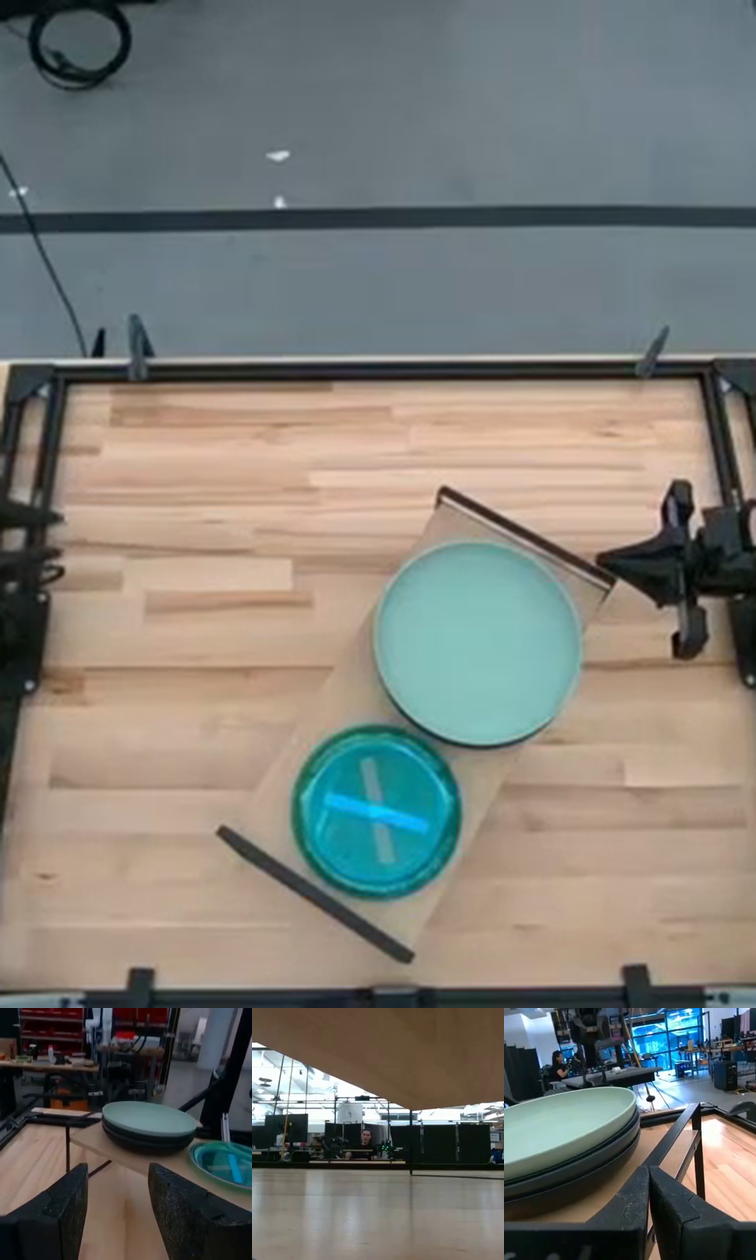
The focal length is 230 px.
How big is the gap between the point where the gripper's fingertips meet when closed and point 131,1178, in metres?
0.526

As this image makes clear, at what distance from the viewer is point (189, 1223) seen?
0.229 feet

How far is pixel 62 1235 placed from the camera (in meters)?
0.059

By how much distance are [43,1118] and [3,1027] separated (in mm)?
3658

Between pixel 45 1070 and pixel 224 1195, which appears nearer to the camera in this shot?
pixel 224 1195

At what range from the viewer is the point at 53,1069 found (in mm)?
2740

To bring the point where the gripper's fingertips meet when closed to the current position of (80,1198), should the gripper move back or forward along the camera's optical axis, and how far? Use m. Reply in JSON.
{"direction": "back", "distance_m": 0.028}

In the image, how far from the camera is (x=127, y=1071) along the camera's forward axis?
685 mm

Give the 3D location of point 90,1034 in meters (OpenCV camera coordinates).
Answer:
(-0.408, -1.131, 2.564)

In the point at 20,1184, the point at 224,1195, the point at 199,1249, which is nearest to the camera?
the point at 199,1249

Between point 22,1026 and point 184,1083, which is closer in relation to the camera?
point 22,1026

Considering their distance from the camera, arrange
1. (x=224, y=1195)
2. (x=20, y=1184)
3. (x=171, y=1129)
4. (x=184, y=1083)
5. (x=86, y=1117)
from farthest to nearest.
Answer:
(x=184, y=1083)
(x=86, y=1117)
(x=20, y=1184)
(x=171, y=1129)
(x=224, y=1195)

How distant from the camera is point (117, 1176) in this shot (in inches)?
24.58

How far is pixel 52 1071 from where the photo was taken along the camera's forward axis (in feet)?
9.086

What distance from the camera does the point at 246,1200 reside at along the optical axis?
359 millimetres

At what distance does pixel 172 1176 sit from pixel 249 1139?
0.969m

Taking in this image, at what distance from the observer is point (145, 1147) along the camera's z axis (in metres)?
0.421

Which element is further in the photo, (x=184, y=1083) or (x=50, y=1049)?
(x=184, y=1083)

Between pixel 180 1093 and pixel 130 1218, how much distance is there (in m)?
3.633

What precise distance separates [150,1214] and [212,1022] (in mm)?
5315

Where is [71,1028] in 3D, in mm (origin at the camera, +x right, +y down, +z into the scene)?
(-929, -1798, 3792)

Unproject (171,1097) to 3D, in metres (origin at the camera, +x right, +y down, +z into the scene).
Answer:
(0.711, -0.579, 3.679)

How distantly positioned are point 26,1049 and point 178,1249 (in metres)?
4.002

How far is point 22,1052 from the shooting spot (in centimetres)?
346.6

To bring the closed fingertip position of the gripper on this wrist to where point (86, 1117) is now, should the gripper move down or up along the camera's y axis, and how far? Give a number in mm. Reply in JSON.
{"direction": "up", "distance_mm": 85}

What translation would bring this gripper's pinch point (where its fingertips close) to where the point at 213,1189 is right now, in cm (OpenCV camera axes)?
(14.0, 6.9, 26.5)

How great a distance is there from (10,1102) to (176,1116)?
10.172 feet
